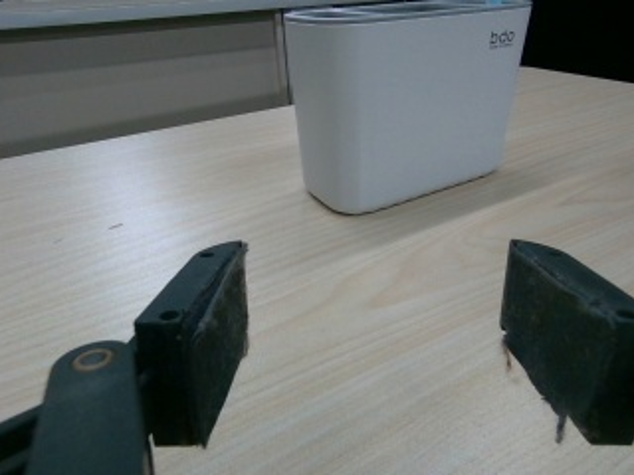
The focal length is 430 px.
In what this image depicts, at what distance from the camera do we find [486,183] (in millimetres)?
301

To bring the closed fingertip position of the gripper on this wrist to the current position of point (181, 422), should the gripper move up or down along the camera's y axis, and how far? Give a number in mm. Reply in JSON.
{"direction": "down", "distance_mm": 23}

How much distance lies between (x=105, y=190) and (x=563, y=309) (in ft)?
1.067

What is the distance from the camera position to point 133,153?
0.397 meters

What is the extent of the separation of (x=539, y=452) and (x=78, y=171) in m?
0.376

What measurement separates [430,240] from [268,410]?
5.32 inches

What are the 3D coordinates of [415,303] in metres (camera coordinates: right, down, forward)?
(0.046, 0.031, 0.197)

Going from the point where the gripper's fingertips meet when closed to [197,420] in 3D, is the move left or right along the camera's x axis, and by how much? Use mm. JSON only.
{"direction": "left", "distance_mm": 36}

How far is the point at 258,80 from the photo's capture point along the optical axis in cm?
154.0

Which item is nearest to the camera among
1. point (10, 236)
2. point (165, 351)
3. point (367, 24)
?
point (165, 351)

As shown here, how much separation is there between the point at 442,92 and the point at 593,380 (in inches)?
8.32

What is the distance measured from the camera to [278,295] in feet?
0.684

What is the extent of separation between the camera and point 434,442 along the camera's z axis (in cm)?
13.8

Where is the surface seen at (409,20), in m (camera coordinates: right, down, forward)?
(0.047, -0.110, 0.215)

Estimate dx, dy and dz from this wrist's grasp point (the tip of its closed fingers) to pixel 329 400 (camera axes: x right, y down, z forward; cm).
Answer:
(-1.1, 5.1, 4.2)

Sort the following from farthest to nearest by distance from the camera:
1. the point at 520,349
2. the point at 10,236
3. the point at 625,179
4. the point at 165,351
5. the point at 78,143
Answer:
the point at 78,143
the point at 625,179
the point at 10,236
the point at 520,349
the point at 165,351

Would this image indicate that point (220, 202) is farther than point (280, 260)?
Yes

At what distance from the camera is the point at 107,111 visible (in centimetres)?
136.4

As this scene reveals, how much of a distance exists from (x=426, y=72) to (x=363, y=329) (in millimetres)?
147

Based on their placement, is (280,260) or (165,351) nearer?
(165,351)

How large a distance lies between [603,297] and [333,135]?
0.192 m

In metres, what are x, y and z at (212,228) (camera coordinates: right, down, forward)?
(-0.064, -0.006, 0.269)

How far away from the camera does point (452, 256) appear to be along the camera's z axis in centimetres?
22.7

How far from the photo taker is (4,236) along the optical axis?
27.4cm

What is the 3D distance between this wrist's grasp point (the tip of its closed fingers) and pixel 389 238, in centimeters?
13.6

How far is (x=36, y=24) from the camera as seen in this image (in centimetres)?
117.3

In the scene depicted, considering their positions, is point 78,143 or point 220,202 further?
point 78,143
